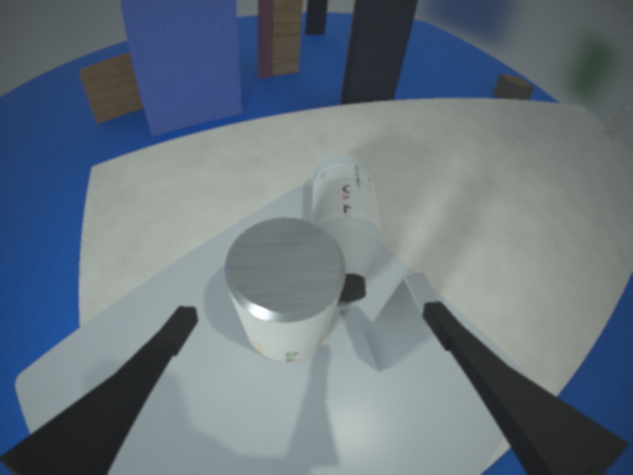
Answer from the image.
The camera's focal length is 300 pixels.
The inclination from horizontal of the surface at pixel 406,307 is 90°.
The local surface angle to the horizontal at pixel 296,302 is 0°.
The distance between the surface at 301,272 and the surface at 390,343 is 9.5 cm.
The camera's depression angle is 53°.
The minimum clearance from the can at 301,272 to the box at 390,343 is 3.5 cm.
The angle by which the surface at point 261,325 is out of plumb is 0°.
